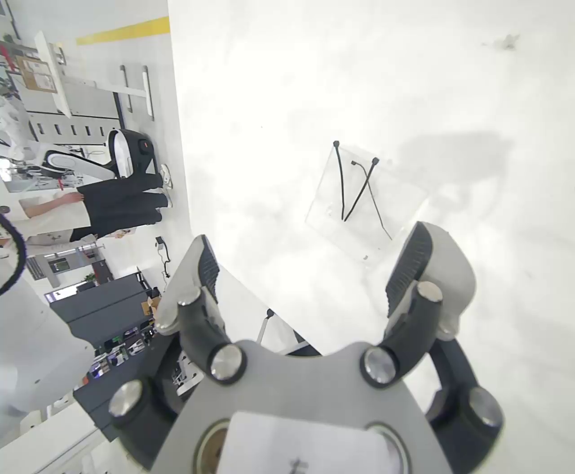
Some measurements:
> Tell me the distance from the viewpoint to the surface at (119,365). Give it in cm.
about 377.6 cm
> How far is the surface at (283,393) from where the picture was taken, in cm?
about 5.5 cm
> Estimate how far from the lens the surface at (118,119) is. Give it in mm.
about 2888 mm
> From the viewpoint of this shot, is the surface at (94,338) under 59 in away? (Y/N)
N
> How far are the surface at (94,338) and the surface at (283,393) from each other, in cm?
about 554.7 cm
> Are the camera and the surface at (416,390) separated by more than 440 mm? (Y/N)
N
